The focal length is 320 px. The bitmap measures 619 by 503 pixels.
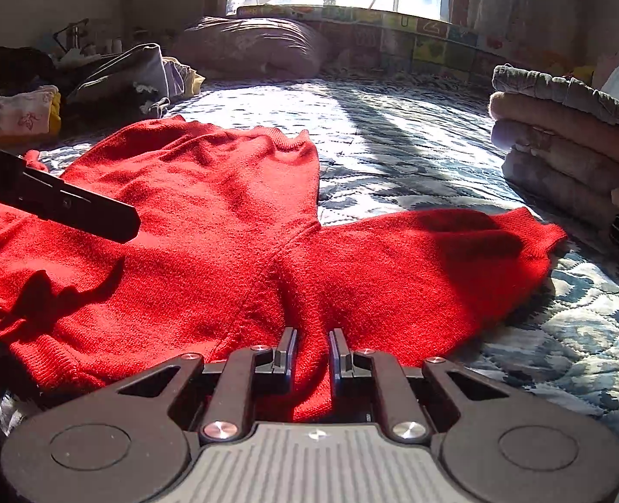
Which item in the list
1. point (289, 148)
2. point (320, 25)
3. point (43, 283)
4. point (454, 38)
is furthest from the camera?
point (320, 25)

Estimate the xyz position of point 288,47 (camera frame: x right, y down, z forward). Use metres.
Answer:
(-0.090, -0.846, 1.139)

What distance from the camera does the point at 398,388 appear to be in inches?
2.85

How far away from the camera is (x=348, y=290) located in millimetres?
175

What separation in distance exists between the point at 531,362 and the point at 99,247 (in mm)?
287

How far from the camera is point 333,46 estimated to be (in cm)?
151.1

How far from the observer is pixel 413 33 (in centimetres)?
134.1

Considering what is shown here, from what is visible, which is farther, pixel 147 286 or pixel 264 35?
pixel 264 35

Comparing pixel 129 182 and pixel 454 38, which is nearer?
pixel 129 182

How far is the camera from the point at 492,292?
176mm

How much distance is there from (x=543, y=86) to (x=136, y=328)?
0.491m

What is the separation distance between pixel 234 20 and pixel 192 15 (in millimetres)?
708

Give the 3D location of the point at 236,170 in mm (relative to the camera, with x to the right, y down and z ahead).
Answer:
(-69, -76, 292)

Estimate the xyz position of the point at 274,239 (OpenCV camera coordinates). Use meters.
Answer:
(-0.023, -0.008, 0.213)

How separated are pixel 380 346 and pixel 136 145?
376 mm

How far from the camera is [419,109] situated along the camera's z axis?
81.3 centimetres

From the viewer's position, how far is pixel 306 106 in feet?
2.157

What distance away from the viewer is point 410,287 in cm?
17.9

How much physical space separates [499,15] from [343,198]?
67.78 inches

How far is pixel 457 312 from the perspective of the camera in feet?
0.532

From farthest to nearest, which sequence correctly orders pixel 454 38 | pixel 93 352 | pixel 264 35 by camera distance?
pixel 454 38, pixel 264 35, pixel 93 352

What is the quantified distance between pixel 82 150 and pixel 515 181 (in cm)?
65.1

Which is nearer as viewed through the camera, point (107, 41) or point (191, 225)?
point (191, 225)
